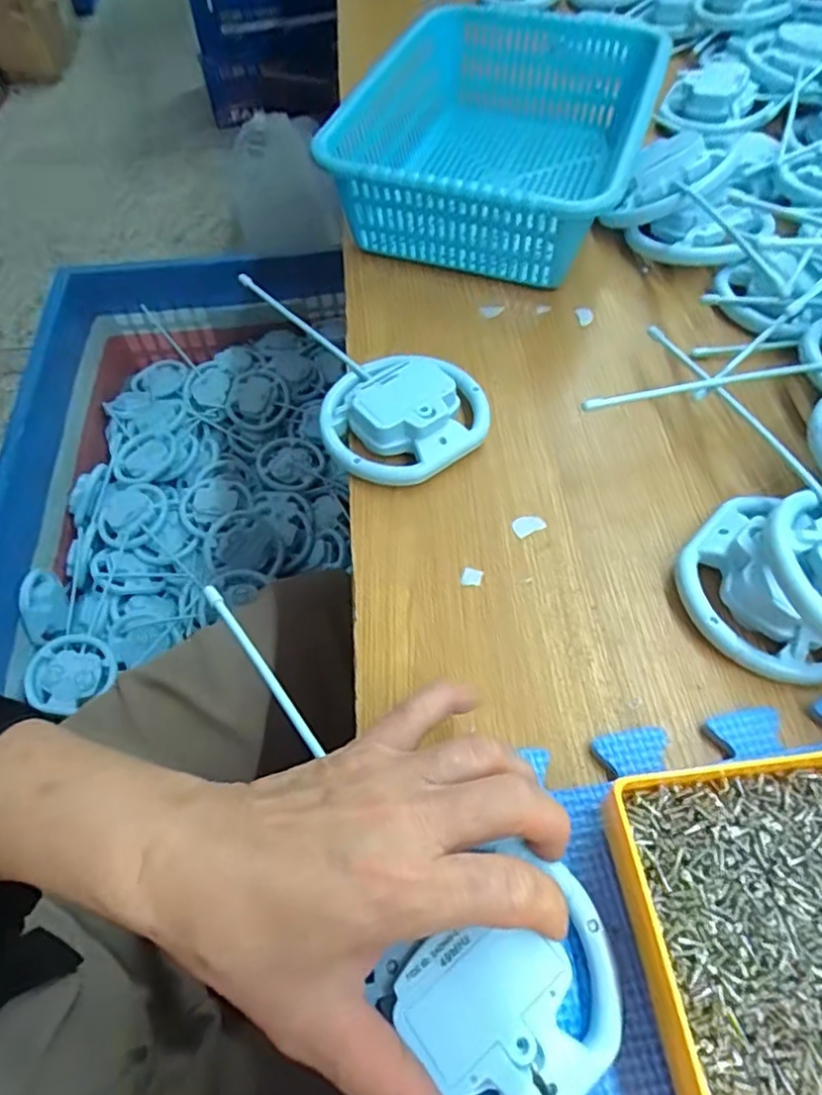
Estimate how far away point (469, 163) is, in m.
0.485
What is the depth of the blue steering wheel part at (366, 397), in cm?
40.6
